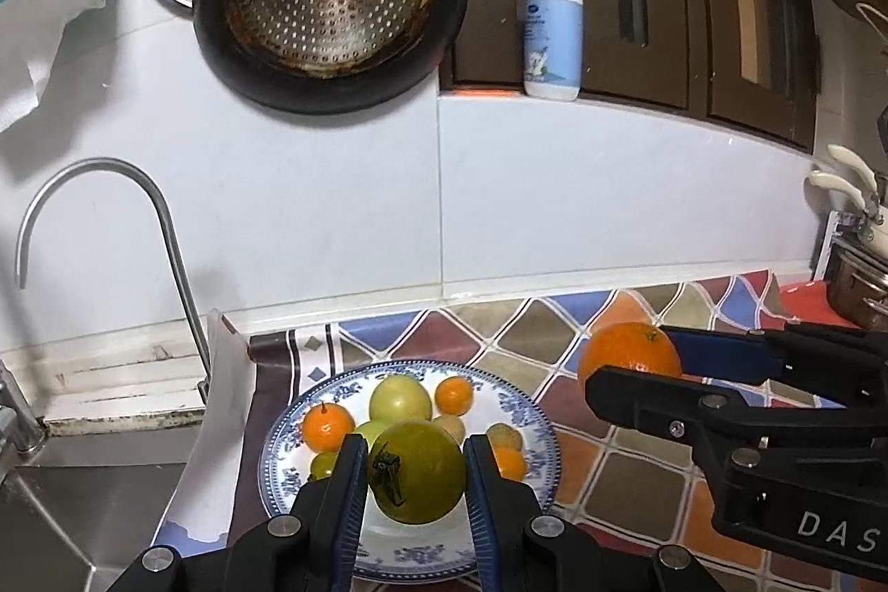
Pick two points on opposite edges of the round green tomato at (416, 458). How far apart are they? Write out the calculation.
Actual size ≈ 2.9 cm
Edges: (416, 420), (416, 525)
Size in pixels = 525 − 420 = 105 px
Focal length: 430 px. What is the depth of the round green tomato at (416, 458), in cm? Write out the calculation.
Depth = focal length × actual size ÷ size in pixels = 430 × 2.9 ÷ 105 = 11.9 cm
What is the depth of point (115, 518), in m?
0.274
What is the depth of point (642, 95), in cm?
42.2
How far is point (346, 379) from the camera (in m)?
0.380
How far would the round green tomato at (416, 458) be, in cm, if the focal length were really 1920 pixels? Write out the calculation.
Depth = focal length × actual size ÷ size in pixels = 1920 × 2.9 ÷ 105 = 53.0 cm
